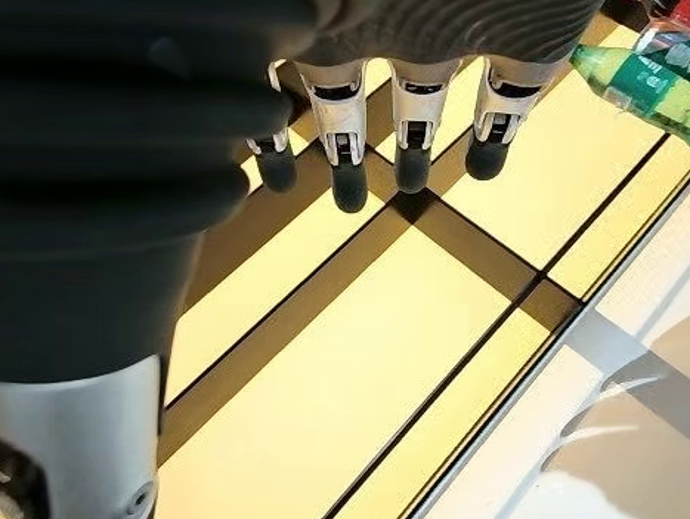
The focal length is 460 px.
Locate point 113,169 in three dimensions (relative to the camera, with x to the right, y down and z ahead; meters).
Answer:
(-0.027, -0.010, 0.055)

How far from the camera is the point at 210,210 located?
6.3 centimetres

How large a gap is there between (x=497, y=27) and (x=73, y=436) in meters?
0.10

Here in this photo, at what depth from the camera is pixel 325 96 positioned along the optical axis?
14.7 cm

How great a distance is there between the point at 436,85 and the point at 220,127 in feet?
0.31

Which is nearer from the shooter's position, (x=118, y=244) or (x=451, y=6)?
(x=118, y=244)

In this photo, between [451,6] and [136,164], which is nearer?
[136,164]

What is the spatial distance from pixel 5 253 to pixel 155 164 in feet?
0.06

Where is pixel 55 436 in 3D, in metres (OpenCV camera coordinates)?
(-0.040, 0.024, 0.062)

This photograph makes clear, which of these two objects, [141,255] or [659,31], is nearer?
[141,255]

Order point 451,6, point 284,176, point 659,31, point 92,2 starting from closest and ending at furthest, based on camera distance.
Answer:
point 92,2 → point 451,6 → point 284,176 → point 659,31

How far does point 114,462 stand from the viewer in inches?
2.63

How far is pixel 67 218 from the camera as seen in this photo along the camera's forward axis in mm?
54

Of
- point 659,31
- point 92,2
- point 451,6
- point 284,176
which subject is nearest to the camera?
point 92,2

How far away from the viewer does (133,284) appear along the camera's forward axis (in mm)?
60

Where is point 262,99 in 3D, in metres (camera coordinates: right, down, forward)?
(-0.011, -0.022, 0.066)

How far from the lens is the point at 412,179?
18.6 centimetres

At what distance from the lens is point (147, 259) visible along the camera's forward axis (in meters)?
0.06

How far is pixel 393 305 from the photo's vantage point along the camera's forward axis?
0.64 metres

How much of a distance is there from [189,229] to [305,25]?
0.102ft

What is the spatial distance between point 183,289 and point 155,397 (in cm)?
1.8

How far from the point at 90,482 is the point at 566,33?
0.11 metres

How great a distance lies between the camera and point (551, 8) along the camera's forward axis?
84mm
